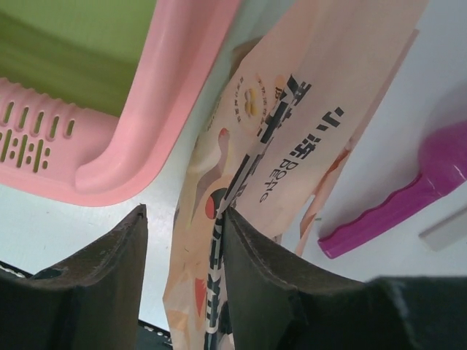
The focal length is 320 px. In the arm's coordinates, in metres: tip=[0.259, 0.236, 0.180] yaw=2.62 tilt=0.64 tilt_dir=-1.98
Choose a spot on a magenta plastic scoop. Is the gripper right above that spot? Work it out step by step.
Magenta plastic scoop: pixel (457, 149)
Where the gripper would land: (200, 148)
Offset right in the image ≈ 0.209 m
Offset up in the image ≈ 0.011 m
Image right, in the arm's axes = (cos(yaw), sin(yaw)) = (cos(2.62), sin(2.62)) = (-0.867, 0.498)
Image up, in the arm's axes = (-sin(yaw), cos(yaw)) = (-0.498, -0.867)
Move = offset right × image right + offset up × image up = 0.209 × (-0.867, 0.498) + 0.011 × (-0.498, -0.867) = (-0.187, 0.095) m
Target = tip + move = (0.259, 0.236) + (-0.187, 0.095) = (0.072, 0.331) m
Length of the move = √((-0.187)² + 0.095²) = 0.210 m
Lined up (within 0.02 m)? 0.210 ≥ 0.02, so no
